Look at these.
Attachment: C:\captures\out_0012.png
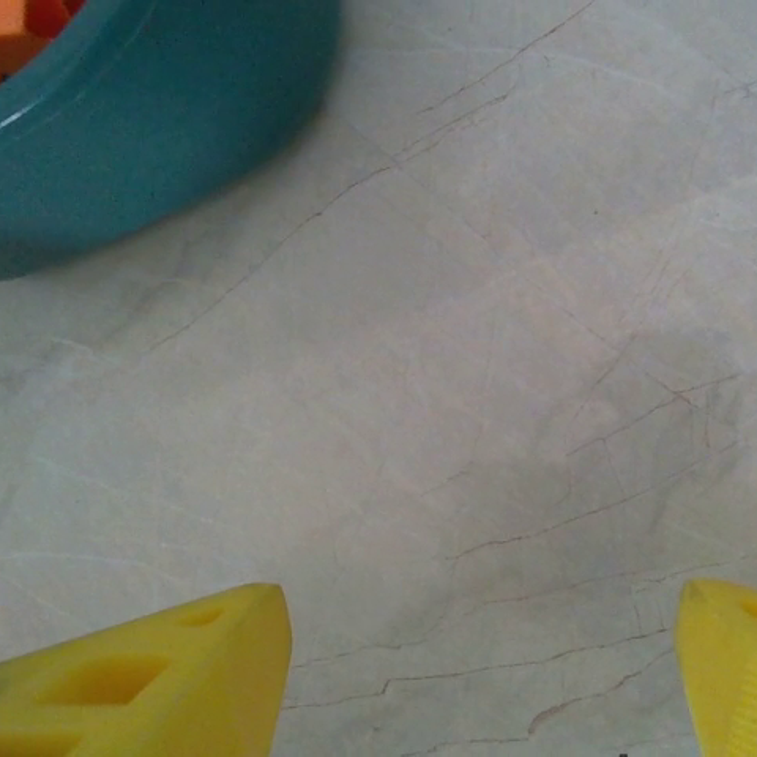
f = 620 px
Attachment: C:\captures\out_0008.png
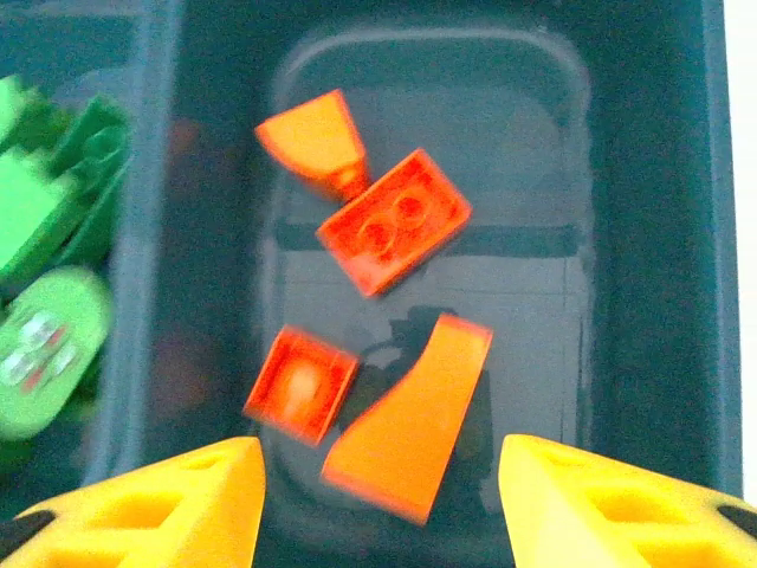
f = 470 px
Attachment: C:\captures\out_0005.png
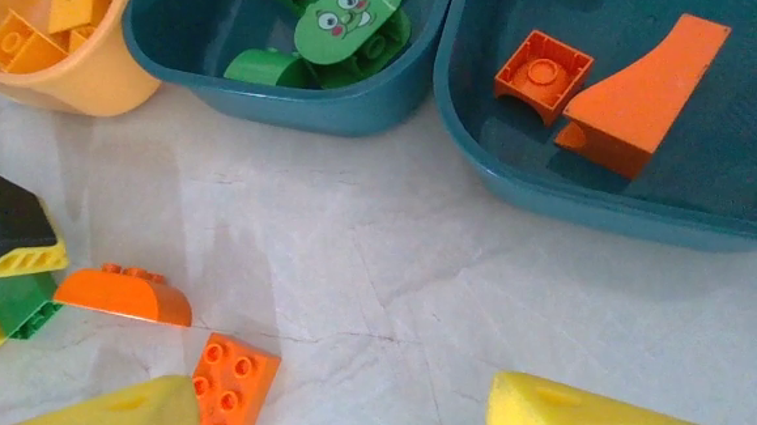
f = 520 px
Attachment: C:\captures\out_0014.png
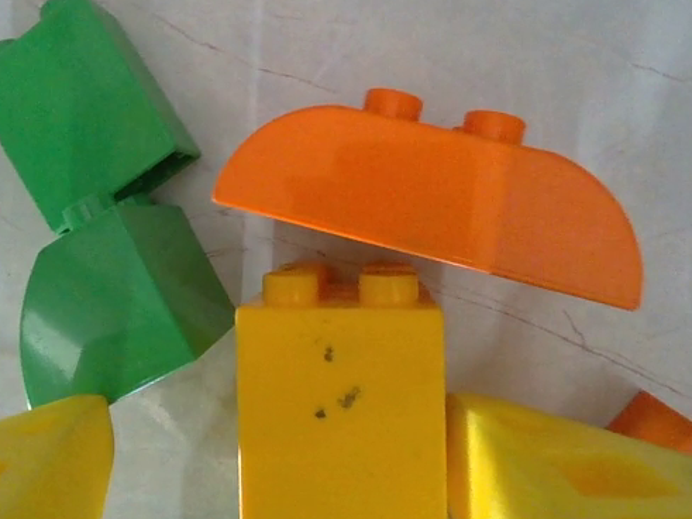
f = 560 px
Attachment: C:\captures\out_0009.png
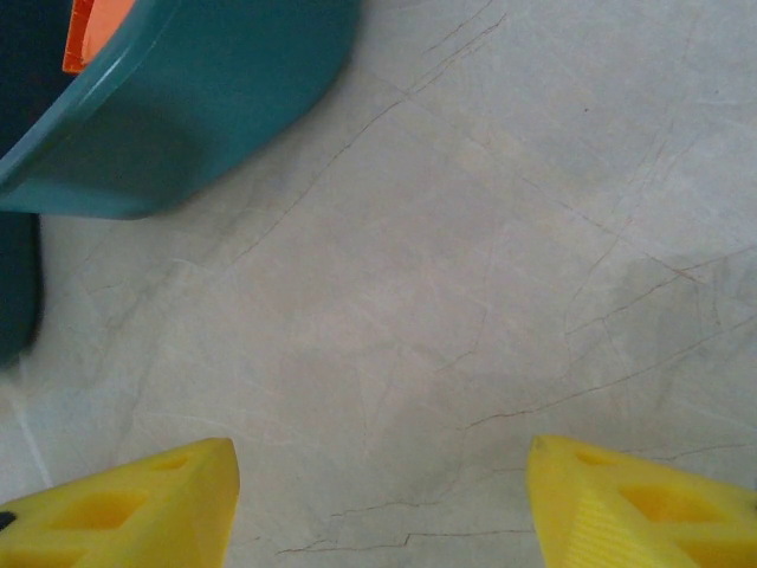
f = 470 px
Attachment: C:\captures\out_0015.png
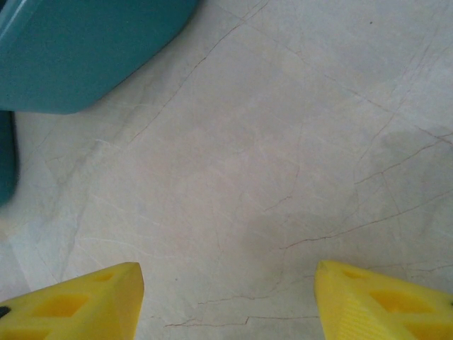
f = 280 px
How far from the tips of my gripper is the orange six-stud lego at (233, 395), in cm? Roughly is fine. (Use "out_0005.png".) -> 15 cm
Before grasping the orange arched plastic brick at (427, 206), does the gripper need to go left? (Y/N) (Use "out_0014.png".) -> N
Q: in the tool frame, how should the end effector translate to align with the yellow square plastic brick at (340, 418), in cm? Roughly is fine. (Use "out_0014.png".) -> right: 1 cm, up: 1 cm
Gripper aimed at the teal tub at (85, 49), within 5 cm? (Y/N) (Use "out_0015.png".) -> N
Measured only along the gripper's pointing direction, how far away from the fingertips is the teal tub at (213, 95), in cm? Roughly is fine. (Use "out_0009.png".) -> 6 cm
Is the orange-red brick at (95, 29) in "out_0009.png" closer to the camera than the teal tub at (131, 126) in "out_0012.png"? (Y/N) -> N
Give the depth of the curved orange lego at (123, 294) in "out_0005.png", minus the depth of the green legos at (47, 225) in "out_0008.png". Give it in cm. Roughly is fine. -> 7 cm
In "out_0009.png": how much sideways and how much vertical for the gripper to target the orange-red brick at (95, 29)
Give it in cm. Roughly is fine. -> left: 10 cm, up: 8 cm
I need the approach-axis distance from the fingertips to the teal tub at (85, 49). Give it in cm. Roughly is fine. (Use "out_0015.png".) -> 5 cm
